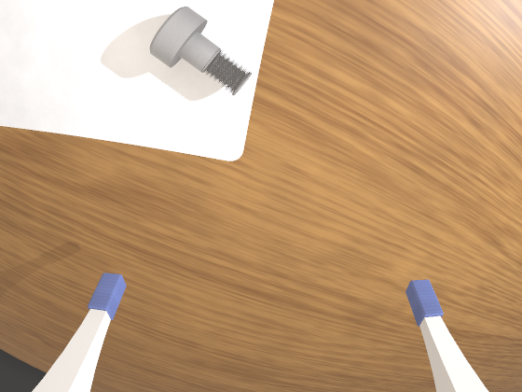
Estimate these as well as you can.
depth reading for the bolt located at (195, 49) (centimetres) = 17.9
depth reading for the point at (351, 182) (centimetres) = 25.7
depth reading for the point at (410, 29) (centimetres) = 18.6
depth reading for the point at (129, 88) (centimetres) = 22.1
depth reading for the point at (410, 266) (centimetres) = 30.8
